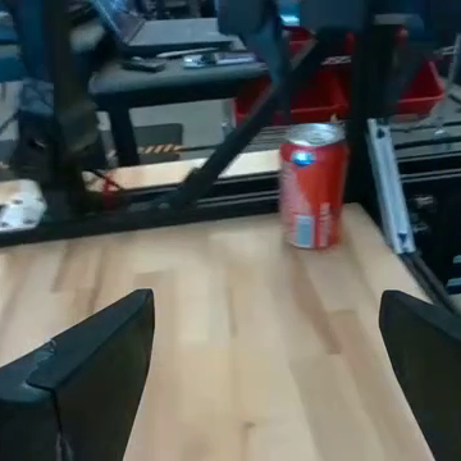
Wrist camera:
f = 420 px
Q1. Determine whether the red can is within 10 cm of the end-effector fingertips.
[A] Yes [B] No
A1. B

